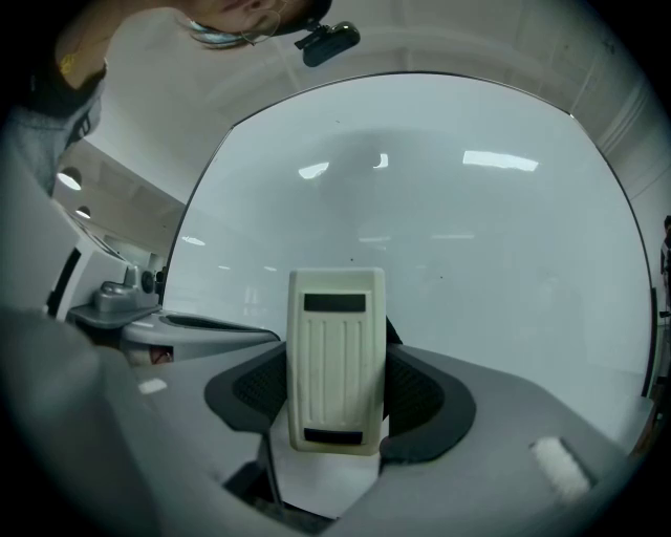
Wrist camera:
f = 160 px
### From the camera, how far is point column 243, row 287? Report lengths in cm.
21

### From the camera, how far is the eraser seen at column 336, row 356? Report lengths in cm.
8

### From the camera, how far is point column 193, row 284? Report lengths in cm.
26

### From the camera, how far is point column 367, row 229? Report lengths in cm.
18

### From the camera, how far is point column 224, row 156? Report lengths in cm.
35

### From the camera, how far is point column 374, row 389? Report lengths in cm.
7

